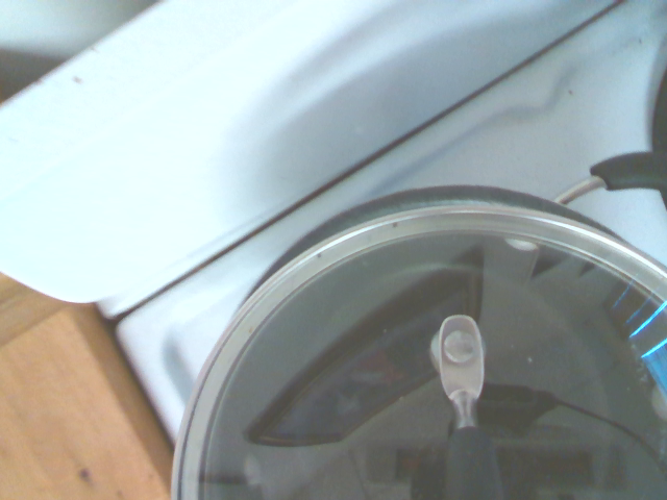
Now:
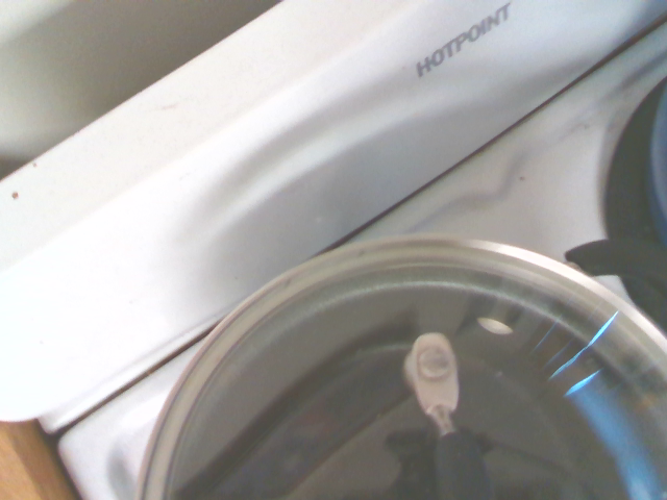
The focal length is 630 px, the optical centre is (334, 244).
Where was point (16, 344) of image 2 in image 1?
[83, 227]
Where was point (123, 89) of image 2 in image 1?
out of view
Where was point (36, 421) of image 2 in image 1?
[95, 305]
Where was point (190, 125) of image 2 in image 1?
[247, 19]
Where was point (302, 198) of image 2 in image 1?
[351, 101]
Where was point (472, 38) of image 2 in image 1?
out of view
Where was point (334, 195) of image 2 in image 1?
[381, 100]
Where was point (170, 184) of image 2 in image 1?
[227, 78]
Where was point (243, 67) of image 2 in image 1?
out of view
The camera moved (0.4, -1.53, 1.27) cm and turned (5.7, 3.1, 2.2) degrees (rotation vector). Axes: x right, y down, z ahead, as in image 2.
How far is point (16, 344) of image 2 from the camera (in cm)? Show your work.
Same point in image 1: (83, 227)
Lens distortion: small
With the camera's turn undone = (83, 227) rotated by (-5.7, -3.1, -2.2) degrees = (42, 301)
Shift in y = 301 − 344 = -43 px
Pixels from centre = 301 − 244 = 57 px
Depth = (focal length × move down − pixels from centre × move ahead) ÷ shift = (630 × (-1.53) − 57 × 1.27) ÷ (-43) = (-963.9 − 72.39) ÷ (-43) = -1036.29 ÷ (-43) = 24.1 cm
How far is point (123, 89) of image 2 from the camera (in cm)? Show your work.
Same point in image 1: out of view, so can't triangulate
Depth by eye ≈ 38.7 cm
